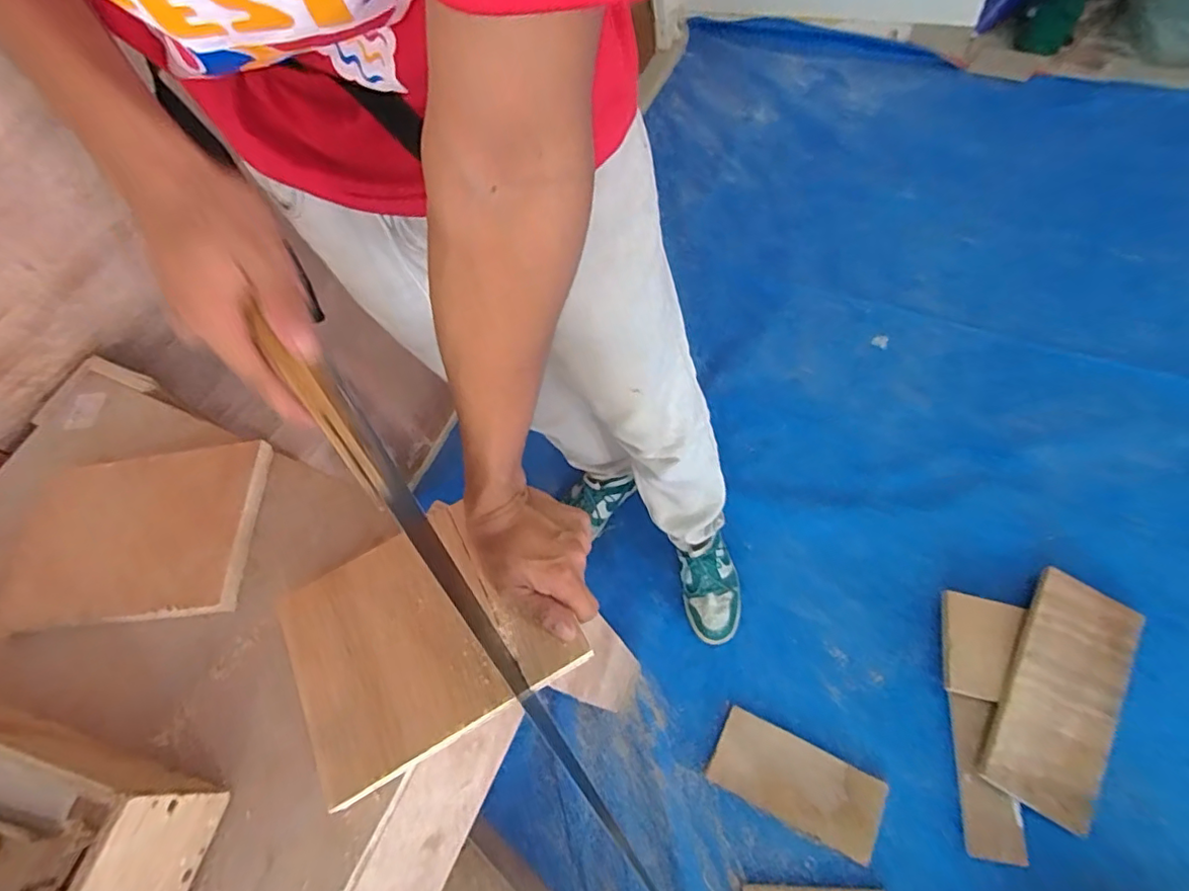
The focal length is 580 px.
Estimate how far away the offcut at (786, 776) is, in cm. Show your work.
Endpoints: (717, 741), (879, 826)
Physical size: about 30.8 cm
Apparent size = sqrt((879 - 717)^2 + (826 - 741)^2) = 183 px
Distance from the camera = focal length * physical size / apparent size = 580 * 30.8 / 183 = 97.6 cm
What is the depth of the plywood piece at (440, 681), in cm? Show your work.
Endpoints: (326, 801), (587, 641)
Physical size: about 24.2 cm
Apparent size = sqrt((587 - 326)^2 + (801 - 641)^2) = 306 px
Distance from the camera = focal length * physical size / apparent size = 580 * 24.2 / 306 = 45.9 cm
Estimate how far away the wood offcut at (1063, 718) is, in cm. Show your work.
Endpoints: (1094, 588), (1032, 810)
Physical size: about 38.5 cm
Apparent size = sqrt((1094 - 1032)^2 + (810 - 588)^2) = 230 px
Distance from the camera = focal length * physical size / apparent size = 580 * 38.5 / 230 = 97.1 cm
